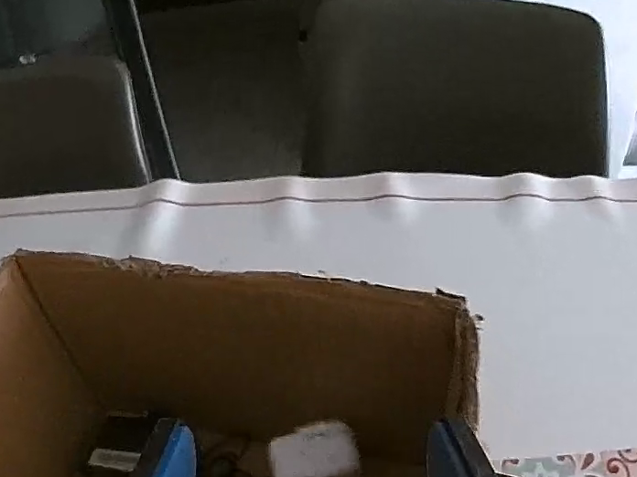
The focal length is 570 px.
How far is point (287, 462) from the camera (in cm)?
29.5
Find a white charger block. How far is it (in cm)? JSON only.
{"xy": [312, 462], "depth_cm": 29.2}
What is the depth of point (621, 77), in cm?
124.9
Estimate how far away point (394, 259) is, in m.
0.460
